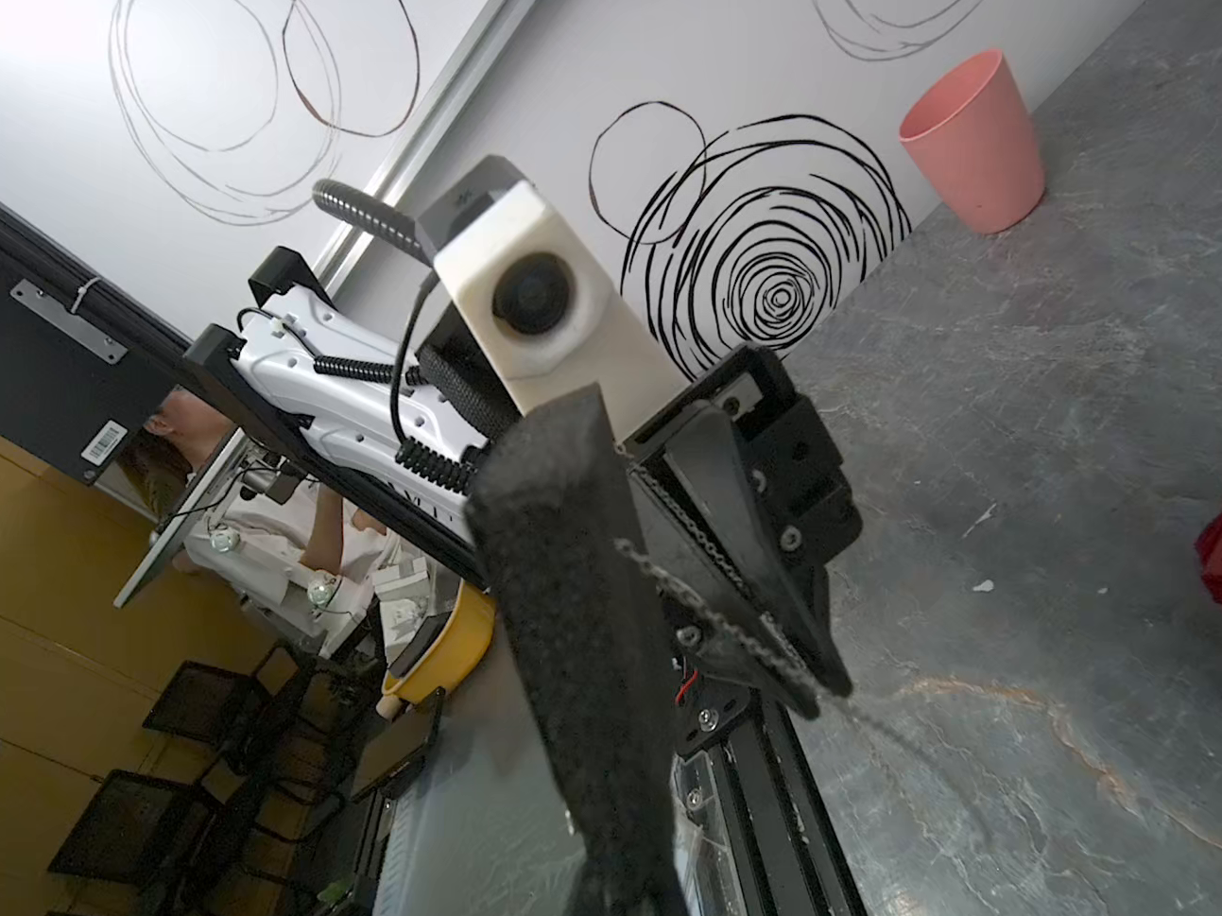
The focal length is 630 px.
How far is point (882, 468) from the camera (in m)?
0.47
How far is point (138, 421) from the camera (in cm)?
76.9
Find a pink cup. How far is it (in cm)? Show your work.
Position in the image: (965, 131)
Opposite edges: (940, 80), (1028, 213)
Apparent size = √((1028 - 940)² + (213 - 80)²) = 159 px
True size ≈ 11.9 cm
Distance from the camera = focal length × true size / apparent size = 630 × 11.9 / 159 = 47.2 cm
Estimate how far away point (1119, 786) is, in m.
0.26
